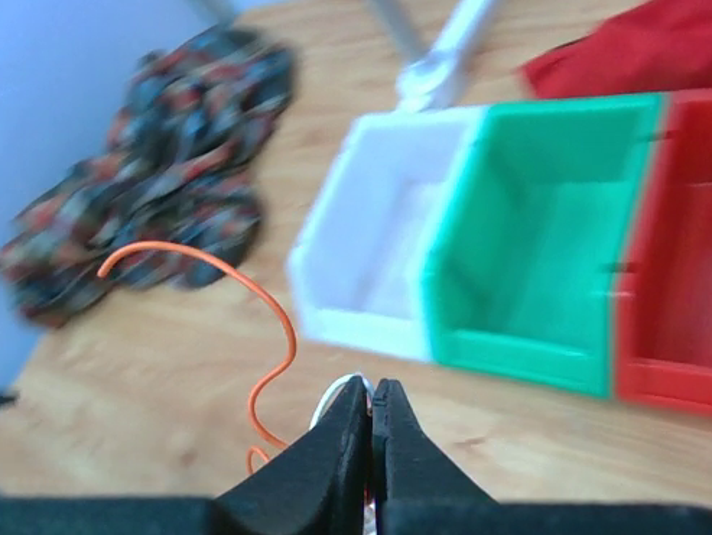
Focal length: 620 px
From one end to the other, the green bin near (x=532, y=234) is roughly 18.2 cm.
The straight-line distance between the white plastic bin near (x=363, y=246) and the plaid cloth near (x=162, y=188) is 25.5 cm.
The estimated depth of the white plastic bin near (x=363, y=246) from the camera is 51.1 cm.
